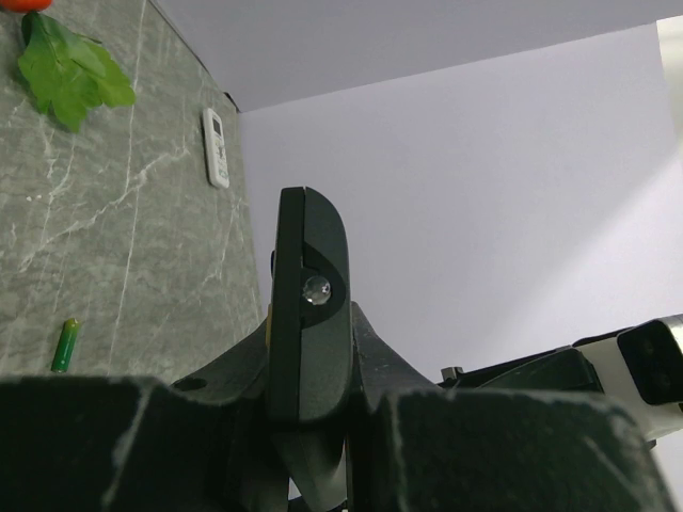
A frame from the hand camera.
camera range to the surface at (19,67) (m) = 0.327
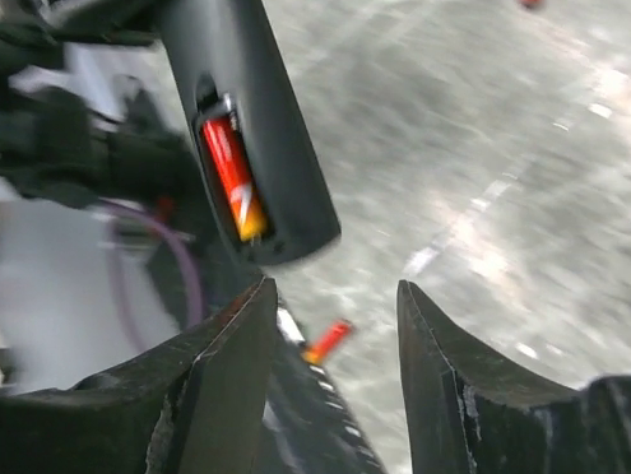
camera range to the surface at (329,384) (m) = 0.376
